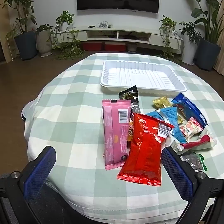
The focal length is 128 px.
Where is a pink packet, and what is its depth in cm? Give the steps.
Location: (114, 131)
Edges: (104, 135), (127, 134)
Size in pixels = sqrt((127 - 104)**2 + (135 - 134)**2) = 23 px
Physical size ~ 4.1 cm
Distance from the camera = focal length * physical size / size in pixels = 128 * 4.1 / 23 = 22.8 cm
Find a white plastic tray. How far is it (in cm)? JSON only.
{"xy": [143, 76], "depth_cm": 46.3}
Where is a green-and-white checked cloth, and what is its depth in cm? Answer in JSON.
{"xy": [71, 107], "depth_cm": 33.2}
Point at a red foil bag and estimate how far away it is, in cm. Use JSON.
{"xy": [145, 146], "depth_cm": 20.0}
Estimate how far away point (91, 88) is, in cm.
39.2
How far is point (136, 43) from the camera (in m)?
1.89
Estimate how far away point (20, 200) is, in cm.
4.1
